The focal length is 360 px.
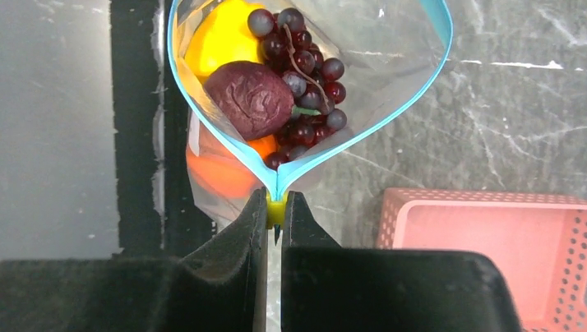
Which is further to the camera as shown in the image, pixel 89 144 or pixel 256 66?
pixel 89 144

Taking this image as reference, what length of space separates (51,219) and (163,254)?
5.27 inches

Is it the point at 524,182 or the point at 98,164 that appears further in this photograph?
the point at 524,182

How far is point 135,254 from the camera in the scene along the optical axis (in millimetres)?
436

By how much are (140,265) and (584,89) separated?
593 mm

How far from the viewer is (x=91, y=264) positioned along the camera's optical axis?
0.111 feet

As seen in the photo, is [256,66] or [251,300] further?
[256,66]

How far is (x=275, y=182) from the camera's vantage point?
0.134m

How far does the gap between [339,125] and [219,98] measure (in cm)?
10.2

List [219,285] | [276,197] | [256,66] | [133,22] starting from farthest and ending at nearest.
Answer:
[133,22] → [256,66] → [276,197] → [219,285]

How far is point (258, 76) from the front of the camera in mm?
236

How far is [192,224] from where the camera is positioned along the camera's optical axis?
1.437ft

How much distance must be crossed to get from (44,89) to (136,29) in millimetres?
120

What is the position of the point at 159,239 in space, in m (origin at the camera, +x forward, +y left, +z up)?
(0.435, 0.163, -0.089)

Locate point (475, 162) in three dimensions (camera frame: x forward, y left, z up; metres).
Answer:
(0.464, -0.238, 0.005)

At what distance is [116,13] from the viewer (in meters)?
0.377

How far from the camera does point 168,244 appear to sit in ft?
1.438

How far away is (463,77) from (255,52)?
0.292 metres

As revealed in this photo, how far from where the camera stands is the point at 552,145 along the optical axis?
1.544ft

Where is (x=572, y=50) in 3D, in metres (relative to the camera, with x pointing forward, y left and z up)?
(0.446, -0.359, 0.148)

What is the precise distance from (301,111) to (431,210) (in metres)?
0.281

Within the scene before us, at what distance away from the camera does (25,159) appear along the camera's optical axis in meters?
0.401

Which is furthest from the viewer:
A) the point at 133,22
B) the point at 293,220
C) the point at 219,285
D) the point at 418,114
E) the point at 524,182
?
the point at 524,182
